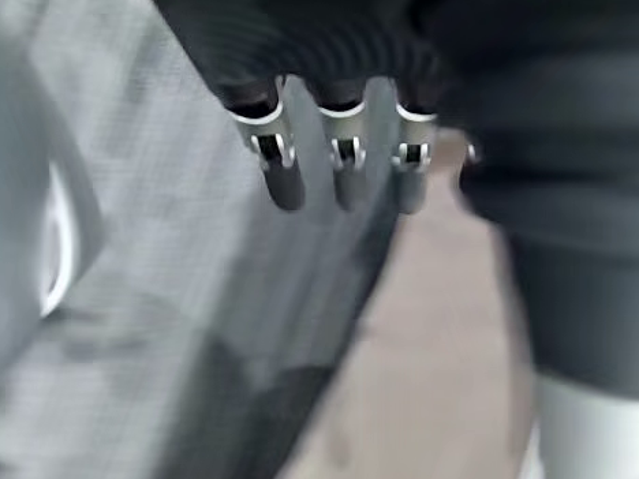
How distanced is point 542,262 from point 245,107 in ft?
0.299

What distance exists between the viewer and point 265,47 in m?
0.078

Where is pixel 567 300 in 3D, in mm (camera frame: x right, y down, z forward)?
(37, 9, 58)

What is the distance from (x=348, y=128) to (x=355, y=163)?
23 mm

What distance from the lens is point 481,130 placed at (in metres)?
0.058

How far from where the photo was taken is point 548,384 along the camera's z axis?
0.068 m

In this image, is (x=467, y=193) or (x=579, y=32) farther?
(x=467, y=193)

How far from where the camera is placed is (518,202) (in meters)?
0.057

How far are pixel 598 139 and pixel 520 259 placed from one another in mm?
22

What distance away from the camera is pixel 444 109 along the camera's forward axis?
0.208 feet

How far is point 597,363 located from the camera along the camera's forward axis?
2.33 inches

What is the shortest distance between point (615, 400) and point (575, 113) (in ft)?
0.150

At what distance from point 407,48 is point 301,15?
0.057ft

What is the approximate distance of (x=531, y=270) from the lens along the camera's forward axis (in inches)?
2.43

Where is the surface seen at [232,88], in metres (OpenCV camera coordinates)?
(-0.019, -0.034, 0.100)

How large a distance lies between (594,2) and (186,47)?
0.070 metres

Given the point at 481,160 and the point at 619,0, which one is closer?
the point at 619,0

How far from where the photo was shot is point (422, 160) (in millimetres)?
148

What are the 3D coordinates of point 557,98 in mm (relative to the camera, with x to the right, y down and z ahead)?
(29, -17, 48)

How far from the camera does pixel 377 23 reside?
64 millimetres

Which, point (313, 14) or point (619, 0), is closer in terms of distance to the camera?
point (619, 0)
